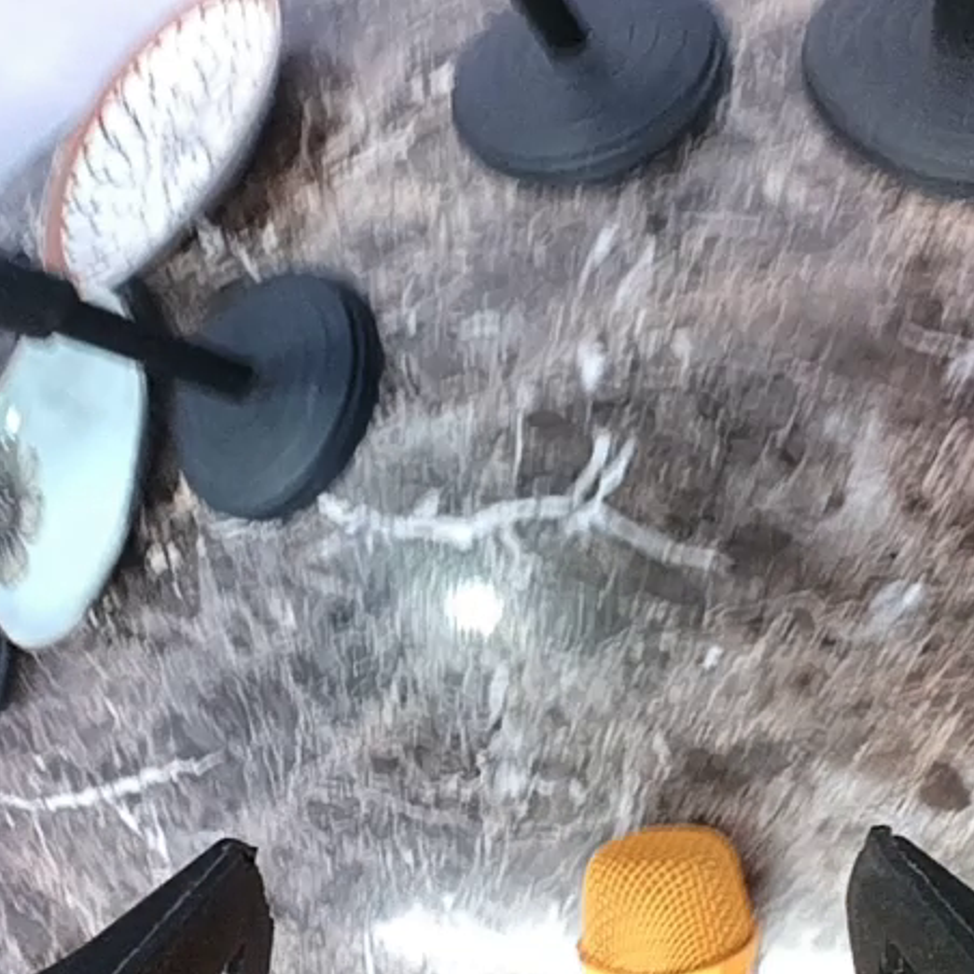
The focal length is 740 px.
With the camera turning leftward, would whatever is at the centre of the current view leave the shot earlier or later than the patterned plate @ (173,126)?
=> earlier
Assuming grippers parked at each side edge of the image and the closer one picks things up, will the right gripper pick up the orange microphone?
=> yes
